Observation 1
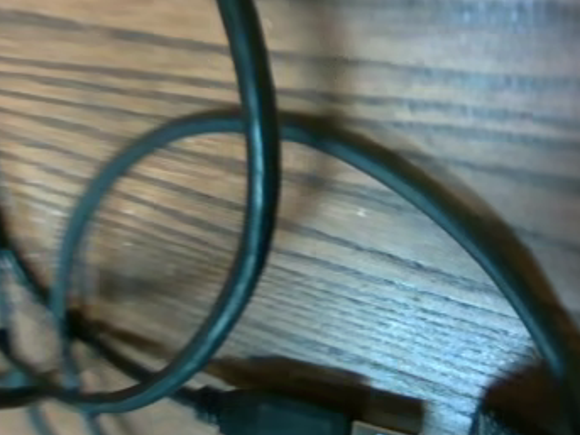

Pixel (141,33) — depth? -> 0.106 metres
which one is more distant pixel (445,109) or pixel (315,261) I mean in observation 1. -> Pixel (315,261)
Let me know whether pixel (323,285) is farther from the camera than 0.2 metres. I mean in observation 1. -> No
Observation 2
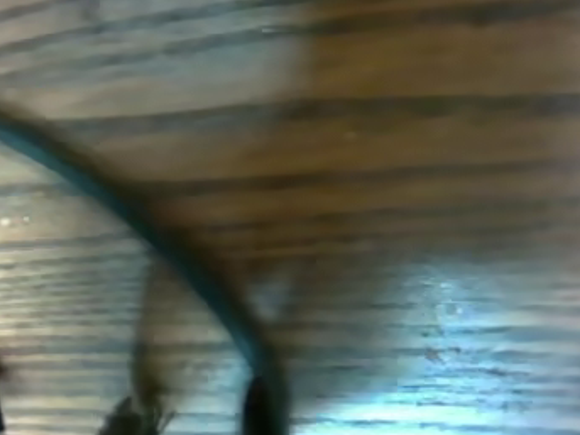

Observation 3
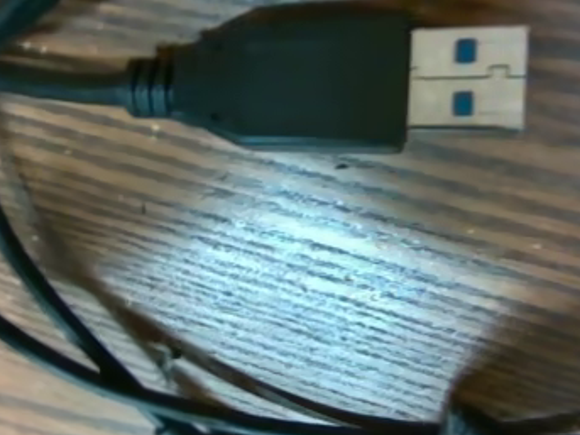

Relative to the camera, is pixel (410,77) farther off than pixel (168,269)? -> No
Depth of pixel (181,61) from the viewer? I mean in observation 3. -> 0.068 metres
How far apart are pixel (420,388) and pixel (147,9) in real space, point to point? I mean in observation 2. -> 0.067 metres
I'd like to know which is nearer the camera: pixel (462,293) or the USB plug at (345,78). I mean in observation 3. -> The USB plug at (345,78)
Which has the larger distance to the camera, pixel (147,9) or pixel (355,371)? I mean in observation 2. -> Pixel (355,371)
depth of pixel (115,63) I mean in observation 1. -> 0.111 metres
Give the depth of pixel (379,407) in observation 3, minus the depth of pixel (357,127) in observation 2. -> 0.035 metres
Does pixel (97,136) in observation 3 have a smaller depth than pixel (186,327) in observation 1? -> Yes
